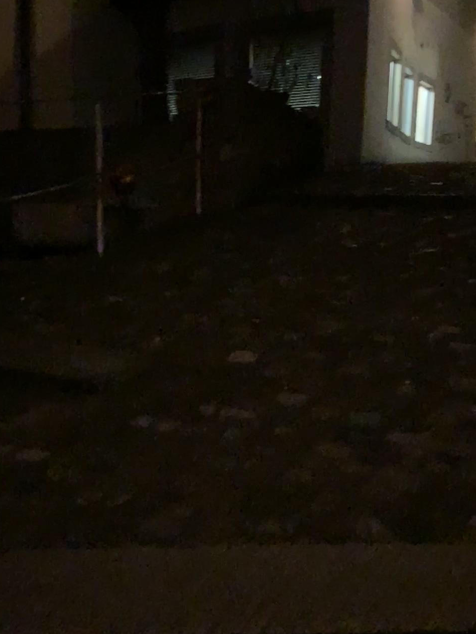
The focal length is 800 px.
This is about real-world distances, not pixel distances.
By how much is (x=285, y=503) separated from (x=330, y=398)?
2.13ft

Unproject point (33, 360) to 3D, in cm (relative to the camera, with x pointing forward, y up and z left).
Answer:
(272, -15, 69)

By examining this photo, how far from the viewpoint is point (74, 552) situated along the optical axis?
155 cm

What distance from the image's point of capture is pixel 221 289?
11.4 feet

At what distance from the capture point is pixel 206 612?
139 centimetres

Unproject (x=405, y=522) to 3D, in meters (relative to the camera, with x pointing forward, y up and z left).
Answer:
(1.72, -0.45, -0.37)

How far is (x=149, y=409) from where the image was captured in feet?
7.64

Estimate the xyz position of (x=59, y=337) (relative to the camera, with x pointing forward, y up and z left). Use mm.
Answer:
(2922, -77, 647)

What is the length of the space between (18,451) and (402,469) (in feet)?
3.21

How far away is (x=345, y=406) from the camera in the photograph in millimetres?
2340

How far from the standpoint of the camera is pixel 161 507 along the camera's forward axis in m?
1.76

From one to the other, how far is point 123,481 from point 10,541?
35cm

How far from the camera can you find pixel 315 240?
14.3 feet

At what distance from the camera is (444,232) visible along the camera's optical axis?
4567 mm

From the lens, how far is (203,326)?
301cm
